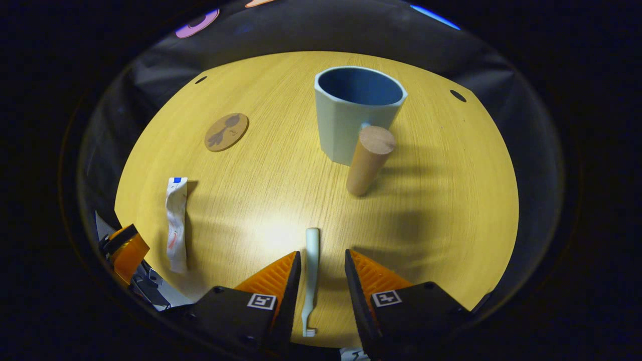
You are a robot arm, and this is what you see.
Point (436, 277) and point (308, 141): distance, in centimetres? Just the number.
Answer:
25.6
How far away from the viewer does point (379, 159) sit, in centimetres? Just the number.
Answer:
8.6
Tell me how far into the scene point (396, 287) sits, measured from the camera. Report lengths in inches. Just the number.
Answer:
2.9
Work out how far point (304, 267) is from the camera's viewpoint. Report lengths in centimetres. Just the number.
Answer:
14.5
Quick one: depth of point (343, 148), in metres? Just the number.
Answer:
0.152
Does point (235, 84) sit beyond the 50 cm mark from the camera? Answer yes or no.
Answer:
No
